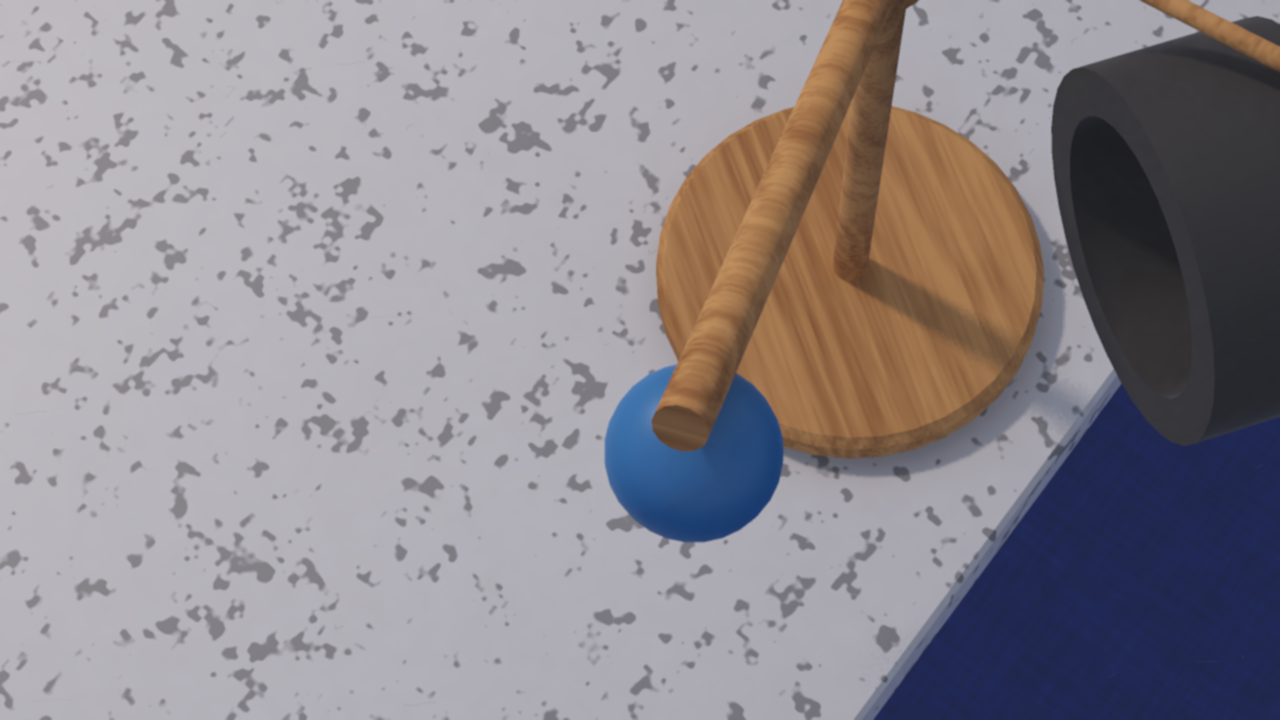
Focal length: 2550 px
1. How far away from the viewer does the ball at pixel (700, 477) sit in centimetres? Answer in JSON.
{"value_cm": 54.5}
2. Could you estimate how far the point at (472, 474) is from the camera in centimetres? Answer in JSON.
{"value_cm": 84.9}
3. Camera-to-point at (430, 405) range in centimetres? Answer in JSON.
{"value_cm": 85.9}
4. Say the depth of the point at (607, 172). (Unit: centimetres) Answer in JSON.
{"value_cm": 89.4}
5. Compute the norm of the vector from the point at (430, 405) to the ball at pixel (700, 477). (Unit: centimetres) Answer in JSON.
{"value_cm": 32.6}
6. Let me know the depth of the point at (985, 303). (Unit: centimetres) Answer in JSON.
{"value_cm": 85.6}
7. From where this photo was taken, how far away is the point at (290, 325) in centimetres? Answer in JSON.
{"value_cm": 87.2}
